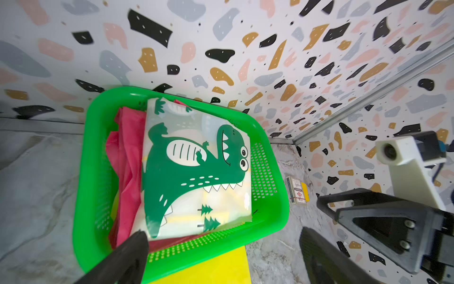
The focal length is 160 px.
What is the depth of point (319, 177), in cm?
67.3
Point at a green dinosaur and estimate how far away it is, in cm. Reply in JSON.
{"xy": [183, 168], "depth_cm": 24.4}
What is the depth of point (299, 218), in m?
0.499
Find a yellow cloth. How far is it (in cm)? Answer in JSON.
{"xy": [211, 268], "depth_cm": 28.9}
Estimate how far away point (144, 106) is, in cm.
28.2
